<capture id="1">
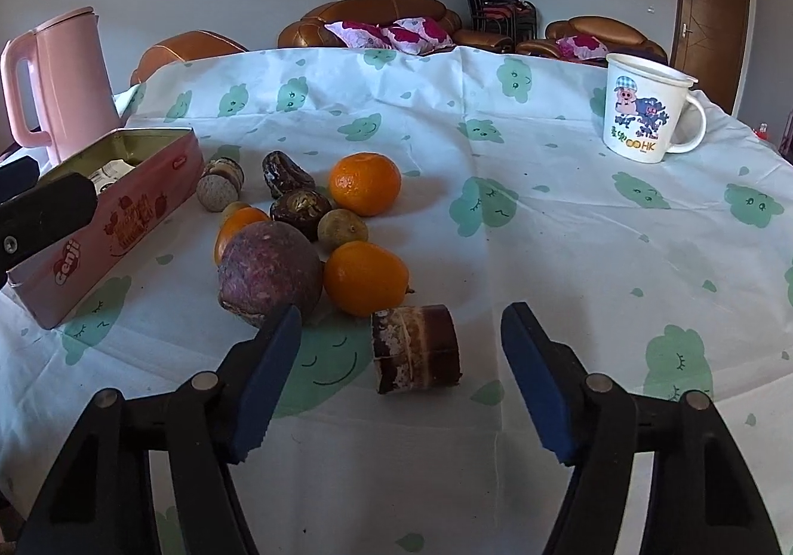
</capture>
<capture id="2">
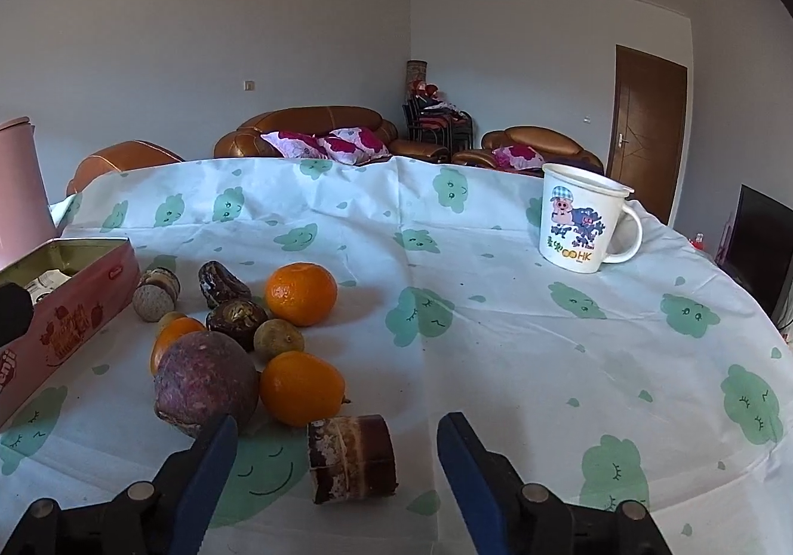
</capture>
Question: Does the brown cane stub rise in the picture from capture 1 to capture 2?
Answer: no

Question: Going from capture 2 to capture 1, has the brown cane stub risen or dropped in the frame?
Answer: risen

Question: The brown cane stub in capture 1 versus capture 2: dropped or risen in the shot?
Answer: risen

